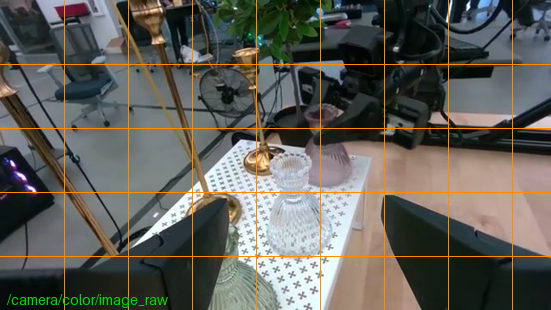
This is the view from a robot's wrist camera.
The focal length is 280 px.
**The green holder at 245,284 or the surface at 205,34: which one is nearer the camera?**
the green holder at 245,284

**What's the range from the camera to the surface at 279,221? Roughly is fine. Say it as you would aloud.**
two hundred sixty-eight millimetres

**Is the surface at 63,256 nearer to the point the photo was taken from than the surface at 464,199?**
no

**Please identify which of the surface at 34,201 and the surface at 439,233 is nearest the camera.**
the surface at 439,233

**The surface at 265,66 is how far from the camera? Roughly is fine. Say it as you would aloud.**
three thousand seven hundred eleven millimetres

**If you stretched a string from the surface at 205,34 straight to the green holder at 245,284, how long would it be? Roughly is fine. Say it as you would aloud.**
four thousand five hundred ninety-seven millimetres

